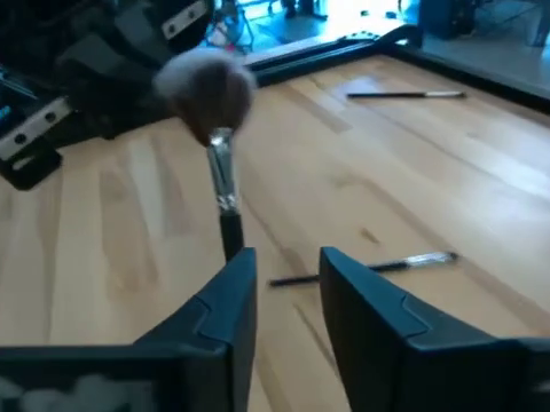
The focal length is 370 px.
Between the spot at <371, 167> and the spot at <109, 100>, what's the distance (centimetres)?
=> About 26.6 cm apart.
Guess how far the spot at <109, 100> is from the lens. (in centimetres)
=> 20.7 cm or so.
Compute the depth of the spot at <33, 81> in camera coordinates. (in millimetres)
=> I'd estimate 201 mm.
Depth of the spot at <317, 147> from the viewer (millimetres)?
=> It's roughly 433 mm from the lens.
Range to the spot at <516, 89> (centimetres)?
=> About 45.3 cm from the camera.
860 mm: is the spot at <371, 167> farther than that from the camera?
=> no
